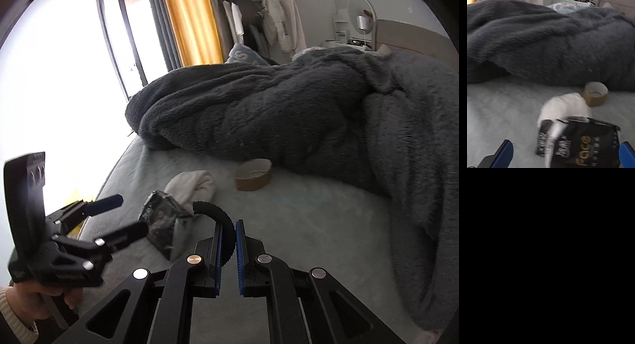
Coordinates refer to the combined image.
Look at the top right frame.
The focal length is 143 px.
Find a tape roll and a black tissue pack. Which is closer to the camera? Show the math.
Tape roll: pixel (595, 94), depth ≈ 25.0 cm
Black tissue pack: pixel (585, 149), depth ≈ 13.4 cm
Depths: 13.4 < 25.0
Closer to the camera: black tissue pack
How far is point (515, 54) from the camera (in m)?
0.194
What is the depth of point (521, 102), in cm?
22.0
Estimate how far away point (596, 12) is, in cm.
39.9
